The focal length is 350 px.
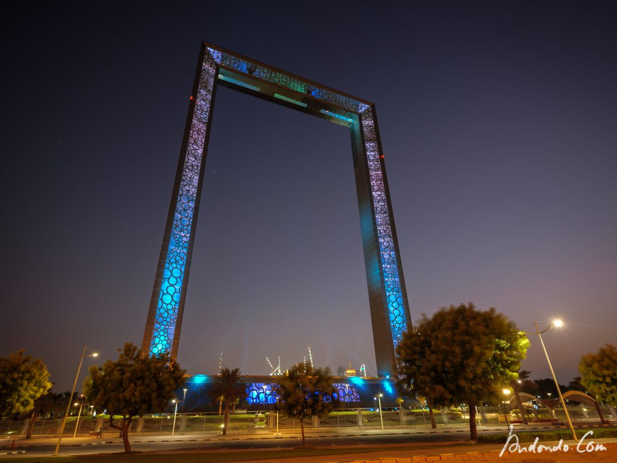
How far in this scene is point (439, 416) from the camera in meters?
43.7

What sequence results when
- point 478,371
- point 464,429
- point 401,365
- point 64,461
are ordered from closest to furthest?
point 64,461
point 478,371
point 401,365
point 464,429

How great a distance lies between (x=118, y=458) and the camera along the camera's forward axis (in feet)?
58.2

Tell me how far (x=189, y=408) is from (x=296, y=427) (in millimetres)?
14883

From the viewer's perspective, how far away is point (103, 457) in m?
18.8

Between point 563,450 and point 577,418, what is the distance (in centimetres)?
3935

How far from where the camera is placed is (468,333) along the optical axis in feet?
76.5

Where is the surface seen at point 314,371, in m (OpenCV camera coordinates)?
(0.47, 10.31, 25.72)

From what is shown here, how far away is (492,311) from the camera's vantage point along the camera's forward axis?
24594 millimetres

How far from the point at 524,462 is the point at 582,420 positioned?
40981 mm

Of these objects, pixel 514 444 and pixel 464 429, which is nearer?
pixel 514 444

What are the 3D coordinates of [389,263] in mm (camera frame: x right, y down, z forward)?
(14171, 5637, 60844)

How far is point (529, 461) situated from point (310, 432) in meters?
25.3

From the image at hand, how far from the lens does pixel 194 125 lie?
2258 inches

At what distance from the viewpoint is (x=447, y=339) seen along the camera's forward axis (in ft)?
76.2

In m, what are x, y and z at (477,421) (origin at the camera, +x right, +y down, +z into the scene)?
(19.99, 22.41, 41.16)

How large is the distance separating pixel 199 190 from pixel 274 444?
126 ft

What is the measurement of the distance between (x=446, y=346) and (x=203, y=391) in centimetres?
3546

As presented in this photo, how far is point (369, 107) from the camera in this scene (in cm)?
7644

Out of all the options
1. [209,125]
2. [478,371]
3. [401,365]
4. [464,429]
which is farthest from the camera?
[209,125]

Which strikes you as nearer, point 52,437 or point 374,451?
point 374,451

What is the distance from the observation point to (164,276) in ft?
153

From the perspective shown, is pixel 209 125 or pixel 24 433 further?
pixel 209 125
